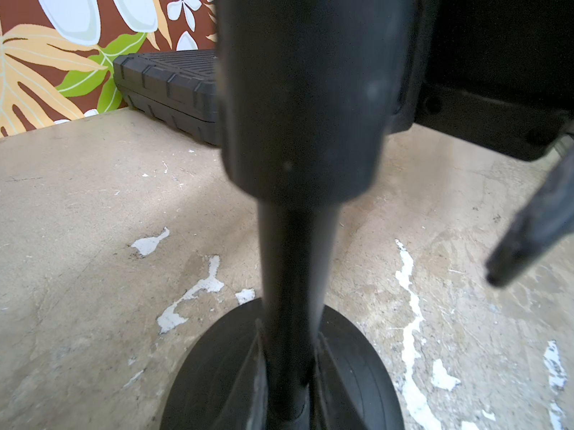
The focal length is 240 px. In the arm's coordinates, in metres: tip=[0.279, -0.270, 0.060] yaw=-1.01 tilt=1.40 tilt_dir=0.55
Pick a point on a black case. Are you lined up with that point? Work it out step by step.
Black case: at (169, 88)
Going straight down, the gripper lands at: (287, 401)
Offset right in the picture ≈ -0.164 m
Offset up in the picture ≈ 0.312 m
Picture right, in the arm's axes = (cos(yaw), sin(yaw)) = (cos(-1.01), sin(-1.01)) = (0.532, -0.847)
Picture up, in the arm's axes = (-sin(yaw), cos(yaw)) = (0.847, 0.532)
Move = offset right × picture right + offset up × picture up = -0.164 × (0.532, -0.847) + 0.312 × (0.847, 0.532) = (0.177, 0.305) m
Goal = tip + move = (0.279, -0.270) + (0.177, 0.305) = (0.456, 0.035) m
Length of the move = √(0.177² + 0.305²) = 0.353 m
Lined up (within 0.02 m)? 0.353 ≥ 0.02, so no
